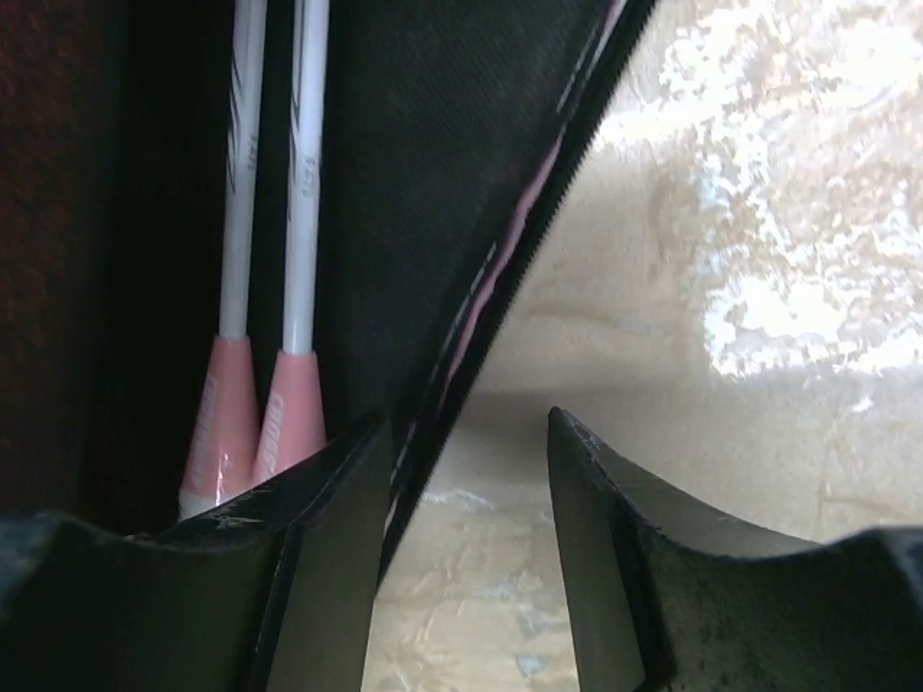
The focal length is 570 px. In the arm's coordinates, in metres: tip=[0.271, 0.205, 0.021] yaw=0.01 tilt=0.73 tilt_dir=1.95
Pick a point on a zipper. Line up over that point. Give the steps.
Zipper: at (600, 85)
Going straight down, the gripper lands at: (478, 412)
Gap right in the image ≈ 0.031 m
Gap up in the image ≈ 0.083 m
Image right, in the arm's axes = (cos(yaw), sin(yaw)) = (cos(0.01), sin(0.01)) = (1.000, 0.010)
Image up, in the arm's axes = (-sin(yaw), cos(yaw)) = (-0.010, 1.000)
Move = gap right × image right + gap up × image up = 0.031 × (1.000, 0.010) + 0.083 × (-0.010, 1.000) = (0.030, 0.083) m
Target = tip + move = (0.271, 0.205) + (0.030, 0.083) = (0.301, 0.288) m
Length of the move = √(0.030² + 0.083²) = 0.088 m
Already lined up (within 0.02 m)? 0.088 ≥ 0.02, so no
